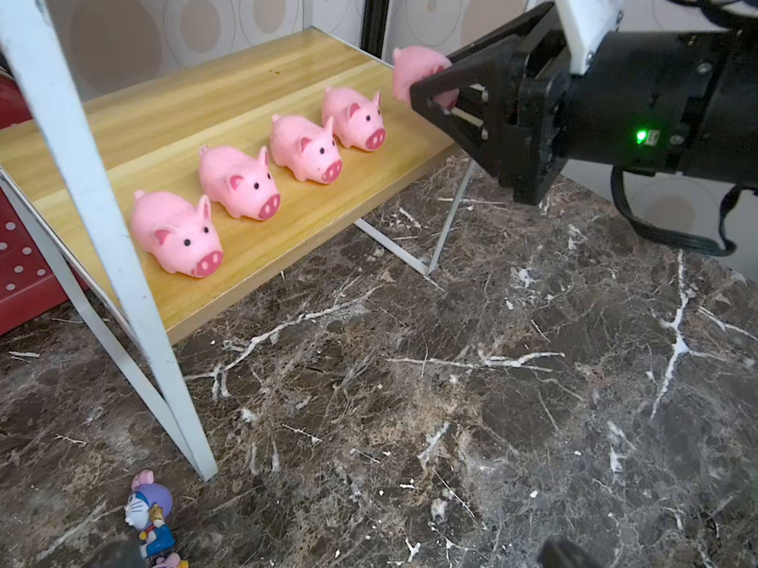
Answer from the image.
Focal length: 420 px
If a curtain were drawn across the photo starting from the left edge, would the purple-hatted figurine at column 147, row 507 be hidden before the centre is? Answer: yes
Which vertical rule-of-thirds line is the purple-hatted figurine farther from: left or right? Answer: right
If the photo were flipped upside down, which of the purple-hatted figurine or the pig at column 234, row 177 would end up nearer the top edge? Answer: the purple-hatted figurine
To keep a napkin apart from the pig, which side of the photo, right or left, should it be placed on? Answer: right
Hand placement for shoving the pig away from the gripper: left or right side of it, from the camera's view? Answer: right
